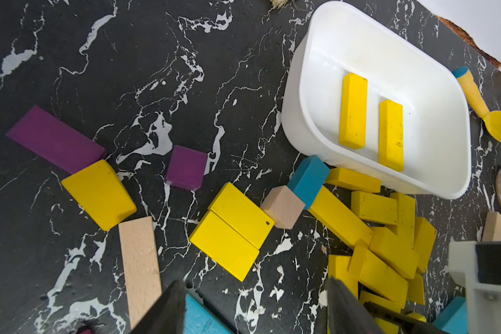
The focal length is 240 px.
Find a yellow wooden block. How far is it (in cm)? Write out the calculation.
Location: (215, 238)
Opposite edges: (198, 224), (251, 266)
Size in pixels = √((251 - 198)² + (266 - 224)²) = 68 px
Real size ≈ 6.1 cm
Depth = focal length × real size / size in pixels = 240 × 6.1 / 68 = 21.5 cm
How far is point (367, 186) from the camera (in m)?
0.28
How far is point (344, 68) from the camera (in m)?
0.33
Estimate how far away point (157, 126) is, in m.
0.23
